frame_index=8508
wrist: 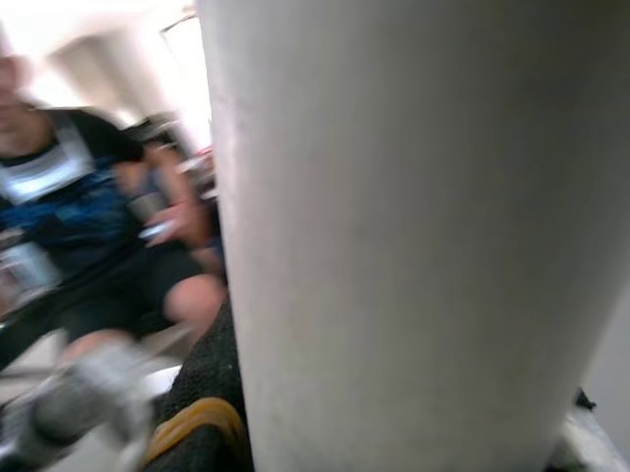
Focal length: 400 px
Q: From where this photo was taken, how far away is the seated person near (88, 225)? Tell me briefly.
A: It's about 101cm away.
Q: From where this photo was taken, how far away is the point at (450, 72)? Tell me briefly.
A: Its depth is about 4cm.
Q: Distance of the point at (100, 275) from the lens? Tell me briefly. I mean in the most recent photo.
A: I'd say 101cm.
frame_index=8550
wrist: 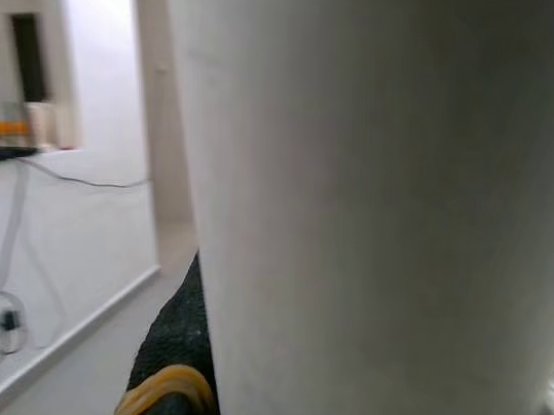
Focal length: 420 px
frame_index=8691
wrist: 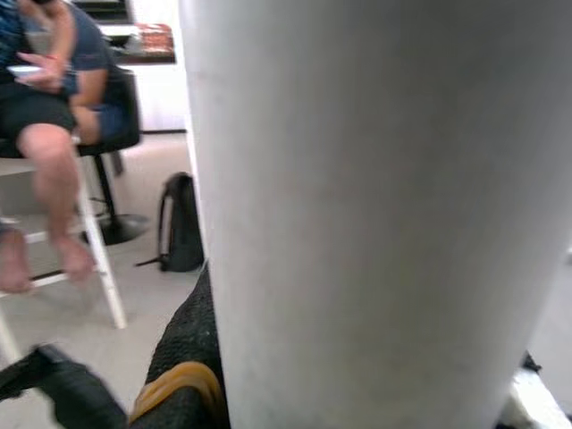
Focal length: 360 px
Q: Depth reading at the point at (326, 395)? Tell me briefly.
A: About 6cm from the camera.
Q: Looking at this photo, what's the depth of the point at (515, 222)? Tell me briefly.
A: Its depth is about 5cm.
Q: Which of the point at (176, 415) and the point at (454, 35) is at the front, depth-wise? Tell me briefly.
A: The point at (454, 35), by the look of it.
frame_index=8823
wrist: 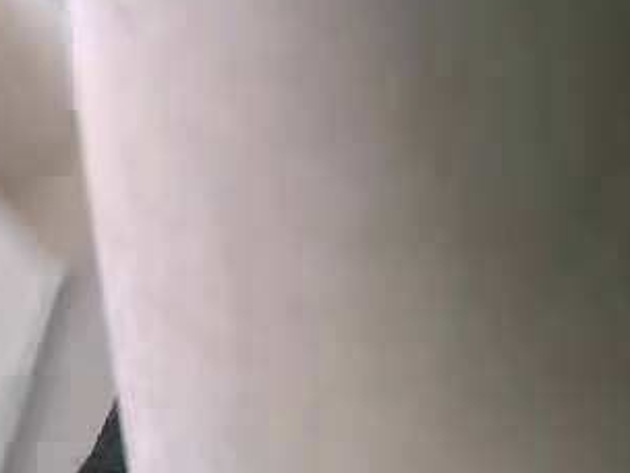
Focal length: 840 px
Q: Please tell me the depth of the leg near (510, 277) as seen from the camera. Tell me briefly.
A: Estimated at 5cm.
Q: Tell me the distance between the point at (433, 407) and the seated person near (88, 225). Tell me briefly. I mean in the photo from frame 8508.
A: Estimated: 113cm.
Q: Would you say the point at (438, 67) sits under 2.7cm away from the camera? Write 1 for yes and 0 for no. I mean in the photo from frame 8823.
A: 0
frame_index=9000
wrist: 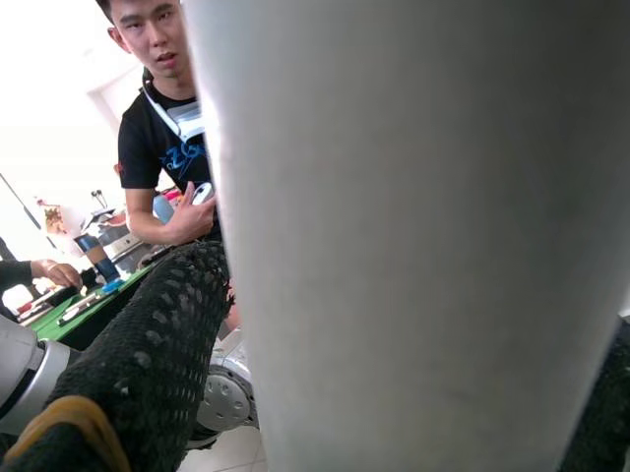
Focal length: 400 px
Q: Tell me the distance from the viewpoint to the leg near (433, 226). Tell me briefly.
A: It's 5cm away.
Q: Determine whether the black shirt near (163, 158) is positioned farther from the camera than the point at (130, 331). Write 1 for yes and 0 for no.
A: 1
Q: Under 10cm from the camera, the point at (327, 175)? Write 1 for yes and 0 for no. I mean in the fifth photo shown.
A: 1
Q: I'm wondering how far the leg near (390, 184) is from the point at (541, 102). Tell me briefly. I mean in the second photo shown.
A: roughly 2cm
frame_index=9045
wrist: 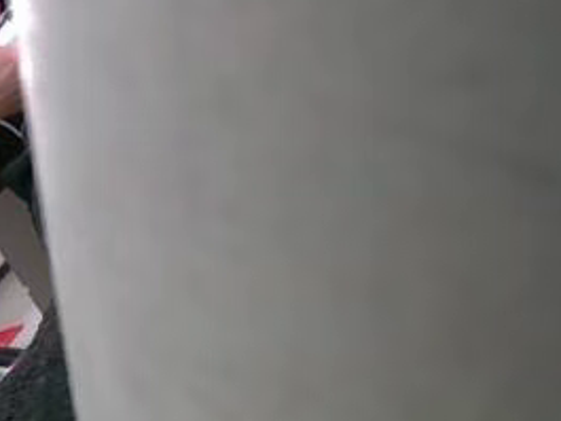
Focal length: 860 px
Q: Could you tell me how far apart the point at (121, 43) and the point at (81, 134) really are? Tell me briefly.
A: I'd say 1cm.
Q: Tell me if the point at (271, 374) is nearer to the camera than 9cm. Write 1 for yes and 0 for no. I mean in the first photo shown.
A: 1
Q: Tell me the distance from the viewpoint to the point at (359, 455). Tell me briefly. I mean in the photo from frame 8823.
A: Depth: 5cm.
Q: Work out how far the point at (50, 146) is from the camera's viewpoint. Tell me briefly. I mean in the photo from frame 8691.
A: Approximately 89cm.
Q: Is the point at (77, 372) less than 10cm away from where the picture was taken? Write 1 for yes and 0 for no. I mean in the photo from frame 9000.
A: 1
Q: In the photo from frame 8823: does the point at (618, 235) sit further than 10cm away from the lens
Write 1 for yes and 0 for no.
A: 0
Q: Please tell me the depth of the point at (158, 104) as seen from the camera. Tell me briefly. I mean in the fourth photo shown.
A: It's about 5cm away.
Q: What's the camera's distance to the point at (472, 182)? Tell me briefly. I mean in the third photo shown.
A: It's about 5cm away.
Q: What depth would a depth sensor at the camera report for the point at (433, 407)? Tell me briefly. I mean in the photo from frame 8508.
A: Depth: 6cm.
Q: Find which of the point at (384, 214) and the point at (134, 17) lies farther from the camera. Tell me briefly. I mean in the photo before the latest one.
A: the point at (134, 17)
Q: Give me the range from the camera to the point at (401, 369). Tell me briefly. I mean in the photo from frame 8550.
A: Approximately 6cm.
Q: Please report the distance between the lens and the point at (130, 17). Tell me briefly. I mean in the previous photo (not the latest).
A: It's 80cm away.
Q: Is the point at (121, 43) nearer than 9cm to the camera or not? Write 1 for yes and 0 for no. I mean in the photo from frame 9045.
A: 1
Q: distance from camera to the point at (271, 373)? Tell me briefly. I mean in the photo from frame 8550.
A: Its depth is about 6cm.
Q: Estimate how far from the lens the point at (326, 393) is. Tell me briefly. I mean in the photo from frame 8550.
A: Its depth is about 6cm.
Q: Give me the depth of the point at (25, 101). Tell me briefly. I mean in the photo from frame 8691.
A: Approximately 92cm.
